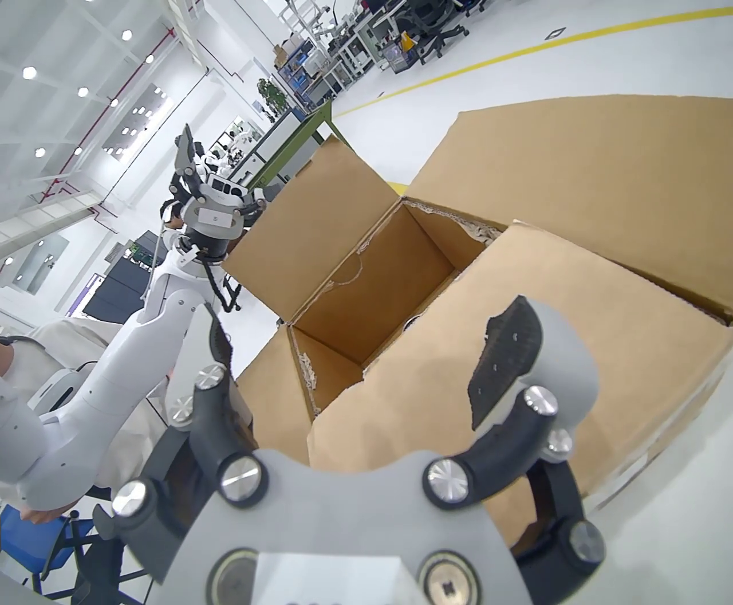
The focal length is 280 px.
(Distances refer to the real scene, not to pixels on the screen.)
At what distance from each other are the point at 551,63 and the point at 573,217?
2.345 m

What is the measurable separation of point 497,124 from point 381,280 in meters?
0.220

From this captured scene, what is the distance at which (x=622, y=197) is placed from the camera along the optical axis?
0.491ft

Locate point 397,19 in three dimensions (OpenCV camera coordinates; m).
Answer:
(0.610, -3.745, 3.452)

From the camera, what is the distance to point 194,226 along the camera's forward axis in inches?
13.65

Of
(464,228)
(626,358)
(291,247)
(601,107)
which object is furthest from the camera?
(291,247)

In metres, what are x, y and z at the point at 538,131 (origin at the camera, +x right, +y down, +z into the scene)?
(0.157, -0.138, 0.217)

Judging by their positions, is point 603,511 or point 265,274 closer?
point 603,511

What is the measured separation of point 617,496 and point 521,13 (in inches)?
153.15

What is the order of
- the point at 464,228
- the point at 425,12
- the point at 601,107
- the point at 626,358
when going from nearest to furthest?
the point at 626,358 < the point at 601,107 < the point at 464,228 < the point at 425,12

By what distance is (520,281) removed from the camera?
0.163 meters

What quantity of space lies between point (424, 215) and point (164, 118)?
759.4cm

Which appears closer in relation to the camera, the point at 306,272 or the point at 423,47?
the point at 306,272

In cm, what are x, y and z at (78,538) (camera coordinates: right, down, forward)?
(-101.8, 90.4, 89.7)

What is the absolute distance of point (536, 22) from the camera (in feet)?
6.725

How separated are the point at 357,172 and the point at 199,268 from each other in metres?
0.249

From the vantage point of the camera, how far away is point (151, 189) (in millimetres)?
5831

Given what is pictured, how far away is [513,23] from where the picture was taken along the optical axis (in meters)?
2.330

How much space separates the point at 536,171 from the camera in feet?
0.669

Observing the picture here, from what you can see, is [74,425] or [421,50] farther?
[421,50]

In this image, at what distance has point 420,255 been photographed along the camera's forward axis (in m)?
0.379

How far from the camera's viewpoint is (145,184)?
18.968 feet

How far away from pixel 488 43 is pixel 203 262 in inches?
140.04
